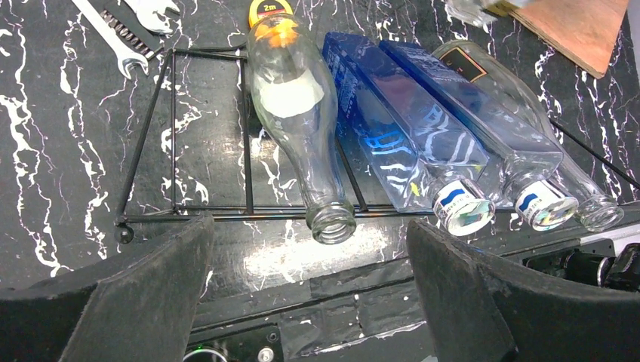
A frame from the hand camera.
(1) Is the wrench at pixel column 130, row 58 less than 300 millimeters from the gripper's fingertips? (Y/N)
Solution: N.
